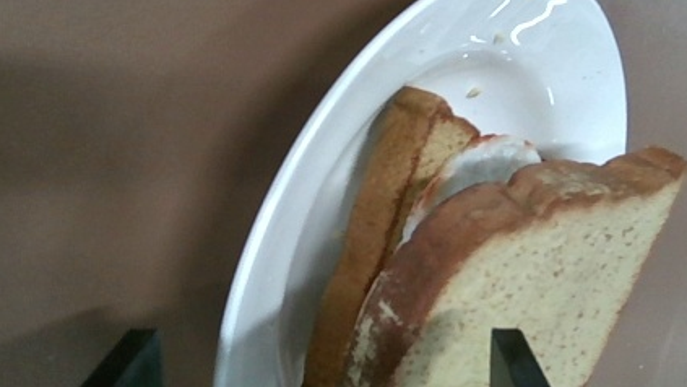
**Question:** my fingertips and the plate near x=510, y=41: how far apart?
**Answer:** 125 mm.

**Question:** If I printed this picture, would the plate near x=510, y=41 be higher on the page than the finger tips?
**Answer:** Yes.

